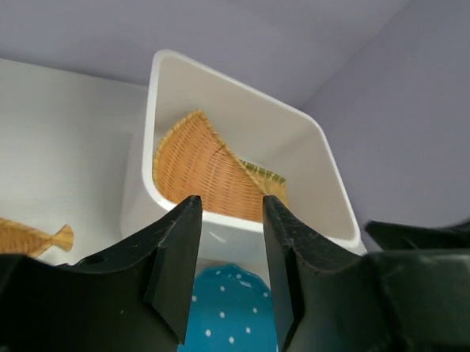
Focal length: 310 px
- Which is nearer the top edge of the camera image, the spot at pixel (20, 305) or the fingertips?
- the fingertips
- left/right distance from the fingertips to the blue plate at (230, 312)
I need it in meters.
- left by 0.012m
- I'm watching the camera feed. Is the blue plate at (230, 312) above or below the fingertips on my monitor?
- below
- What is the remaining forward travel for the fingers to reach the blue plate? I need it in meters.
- 0.037m
